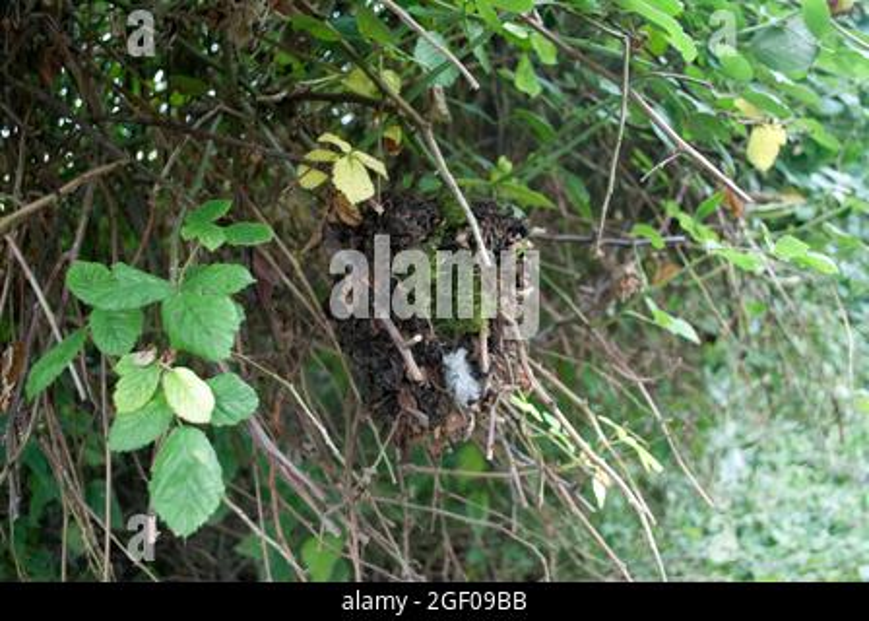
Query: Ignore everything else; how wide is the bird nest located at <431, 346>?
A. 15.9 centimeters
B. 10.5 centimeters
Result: B
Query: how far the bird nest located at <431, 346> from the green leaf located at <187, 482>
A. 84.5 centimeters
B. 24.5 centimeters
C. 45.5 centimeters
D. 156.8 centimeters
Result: B
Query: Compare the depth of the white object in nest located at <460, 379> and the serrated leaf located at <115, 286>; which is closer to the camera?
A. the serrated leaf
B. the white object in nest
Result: A
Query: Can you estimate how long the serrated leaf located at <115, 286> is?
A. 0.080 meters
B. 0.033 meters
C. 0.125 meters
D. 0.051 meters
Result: D
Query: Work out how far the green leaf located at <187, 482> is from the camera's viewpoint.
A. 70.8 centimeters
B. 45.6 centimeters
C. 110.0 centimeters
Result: A
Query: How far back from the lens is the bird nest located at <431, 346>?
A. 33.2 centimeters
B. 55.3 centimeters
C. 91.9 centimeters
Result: C
